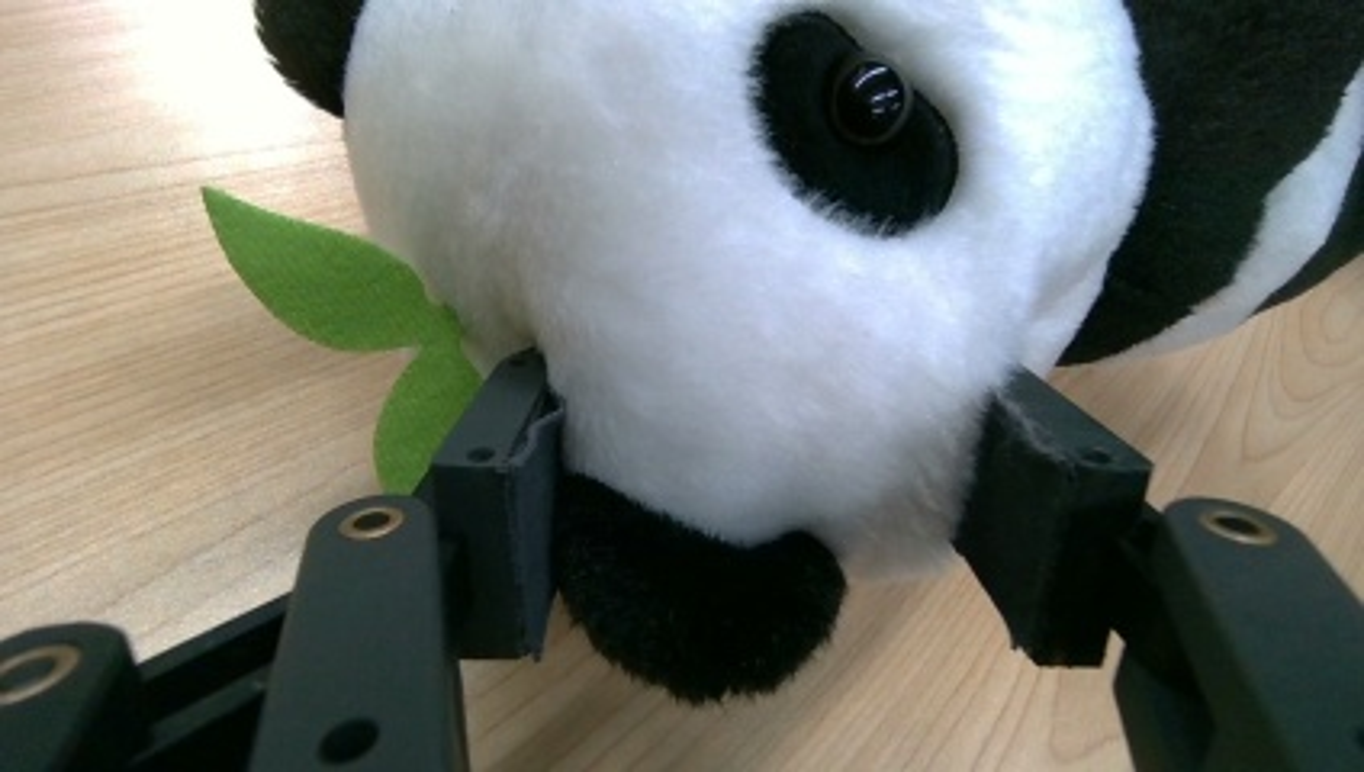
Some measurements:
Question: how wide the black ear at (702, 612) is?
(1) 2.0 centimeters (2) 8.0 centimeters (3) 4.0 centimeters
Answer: 1

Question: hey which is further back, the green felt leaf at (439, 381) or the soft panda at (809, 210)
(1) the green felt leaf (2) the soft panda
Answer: 1

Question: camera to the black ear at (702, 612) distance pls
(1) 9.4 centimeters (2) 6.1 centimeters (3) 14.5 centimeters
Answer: 1

